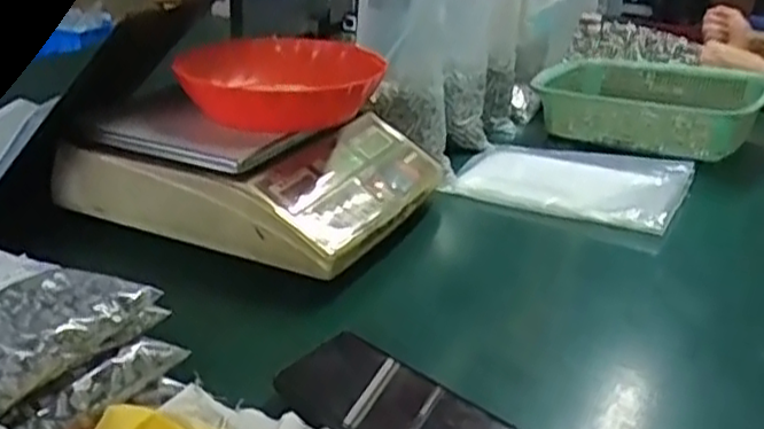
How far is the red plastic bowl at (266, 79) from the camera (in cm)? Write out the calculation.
Edges: (171, 68), (387, 68)
True size ~ 21.9 cm
Apparent size = 387 - 171 = 216 px
Focal length ~ 770 px
Distance = focal length * true size / apparent size = 770 * 21.9 / 216 = 78.1 cm
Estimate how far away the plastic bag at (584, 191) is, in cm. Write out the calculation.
Edges: (454, 178), (684, 199)
True size ~ 27.3 cm
Apparent size = sqrt((684 - 454)**2 + (199 - 178)**2) = 231 px
Distance = focal length * true size / apparent size = 770 * 27.3 / 231 = 91.0 cm
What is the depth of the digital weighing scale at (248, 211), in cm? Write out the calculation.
Edges: (81, 123), (412, 214)
True size ~ 36.3 cm
Apparent size = sqrt((412 - 81)**2 + (214 - 123)**2) = 343 px
Distance = focal length * true size / apparent size = 770 * 36.3 / 343 = 81.5 cm
